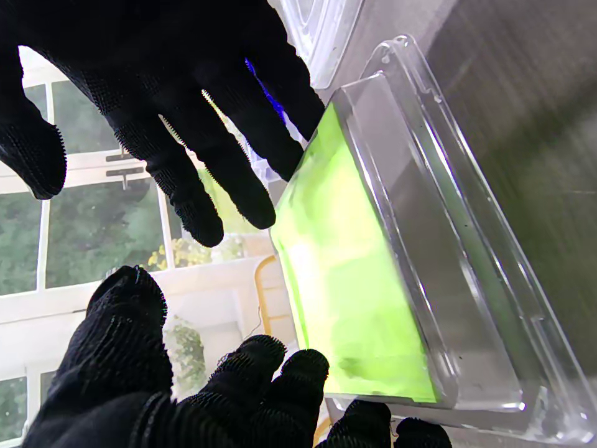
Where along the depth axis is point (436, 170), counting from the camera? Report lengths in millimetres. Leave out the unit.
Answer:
109
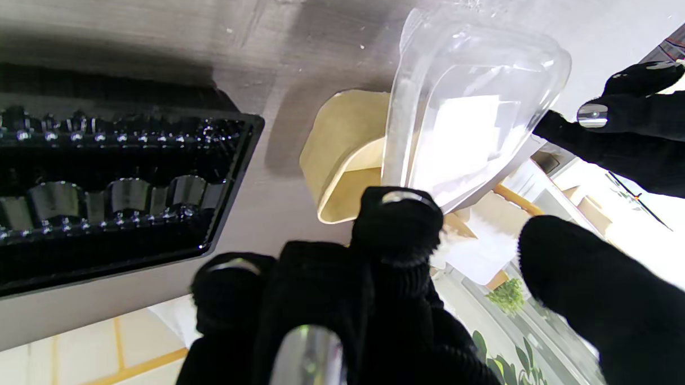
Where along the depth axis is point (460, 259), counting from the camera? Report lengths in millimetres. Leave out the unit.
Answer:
600
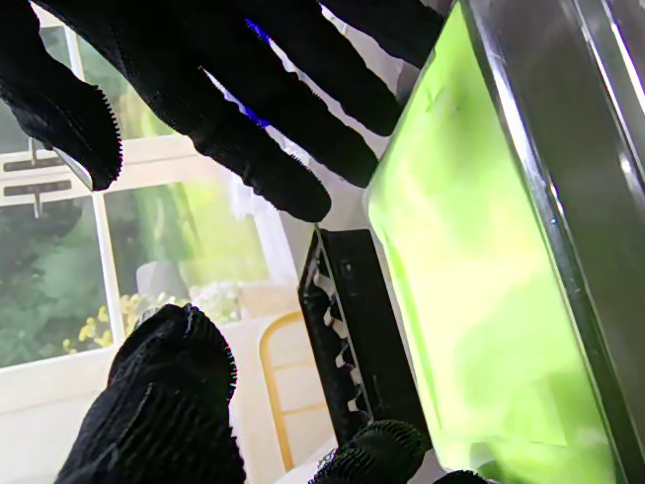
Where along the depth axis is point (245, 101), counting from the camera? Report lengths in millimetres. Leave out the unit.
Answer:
225
